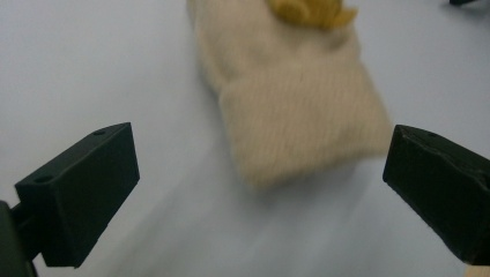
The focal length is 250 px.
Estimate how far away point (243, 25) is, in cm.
13.6
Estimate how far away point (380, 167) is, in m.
0.152
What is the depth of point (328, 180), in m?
0.145
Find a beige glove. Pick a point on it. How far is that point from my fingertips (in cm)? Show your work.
Where the fingertips would meet: pixel (267, 143), depth ~ 11.2 cm
Beige glove: pixel (306, 122), depth ~ 11.2 cm
Forward = object depth - fingertip depth = 11.2 - 11.2 = 0.0 cm
Right of the fingertips ~ 1.8 cm
Down from the fingertips ~ -0.9 cm
Straight-line distance = sqrt(forward**2 + right**2 + down**2) = sqrt(0.0**2 + 1.8**2 + (-0.9)**2) = 2.0 cm
